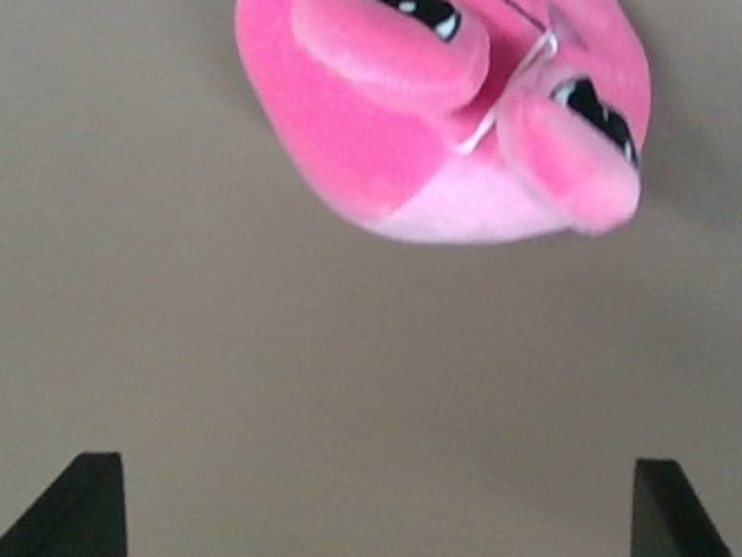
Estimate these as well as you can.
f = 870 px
<question>Along the tool's pointing axis, how far past the tip is the pink toy at [440, 65]?</question>
<answer>8.0 centimeters</answer>
<question>Where is the pink toy at [440, 65] left-right relative to the gripper fingers, and how far?</question>
<answer>right 1.2 centimeters</answer>
